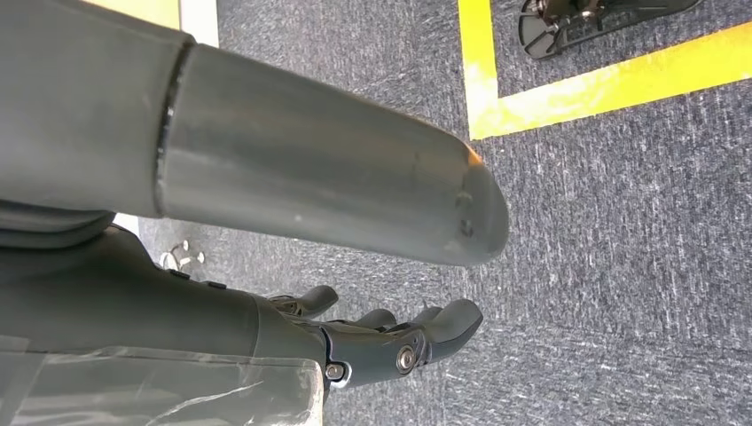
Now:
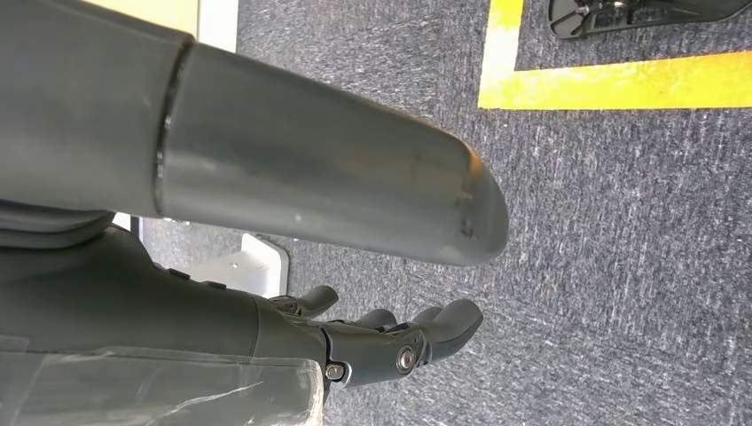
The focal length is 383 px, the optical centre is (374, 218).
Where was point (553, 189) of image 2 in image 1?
[567, 202]
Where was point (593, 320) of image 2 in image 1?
[648, 331]
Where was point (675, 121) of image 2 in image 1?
[672, 108]
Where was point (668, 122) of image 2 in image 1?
[665, 112]
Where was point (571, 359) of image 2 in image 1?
[636, 381]
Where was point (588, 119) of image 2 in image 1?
[584, 126]
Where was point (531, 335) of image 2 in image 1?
[583, 362]
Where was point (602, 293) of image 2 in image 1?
[649, 298]
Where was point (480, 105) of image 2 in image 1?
[472, 137]
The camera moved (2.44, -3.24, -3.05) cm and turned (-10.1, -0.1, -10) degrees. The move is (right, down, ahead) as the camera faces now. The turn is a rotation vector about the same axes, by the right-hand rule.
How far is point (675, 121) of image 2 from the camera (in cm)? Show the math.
In image 1: (672, 108)
Lens distortion: small
With the camera's turn undone = (672, 108) rotated by (10.1, 0.1, 10) degrees = (712, 89)
Disparity in x = 712 − 675 = 37 px
Pixels from centre = 712 − 374 = 338 px
Depth = (focal length × move right − pixels from centre × move ahead) ÷ disparity = (383 × 2.44 − 338 × (-3.05)) ÷ 37 = (934.52 − (-1030.9)) ÷ 37 = 1965.42 ÷ 37 = 53.1 cm
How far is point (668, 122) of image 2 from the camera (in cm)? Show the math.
In image 1: (665, 112)
Lens distortion: small
With the camera's turn undone = (665, 112) rotated by (10.1, 0.1, 10) degrees = (703, 92)
Disparity in x = 703 − 668 = 35 px
Pixels from centre = 703 − 374 = 329 px
Depth = (focal length × move right − pixels from centre × move ahead) ÷ disparity = (383 × 2.44 − 329 × (-3.05)) ÷ 35 = (934.52 − (-1003.45)) ÷ 35 = 1937.97 ÷ 35 = 55.4 cm
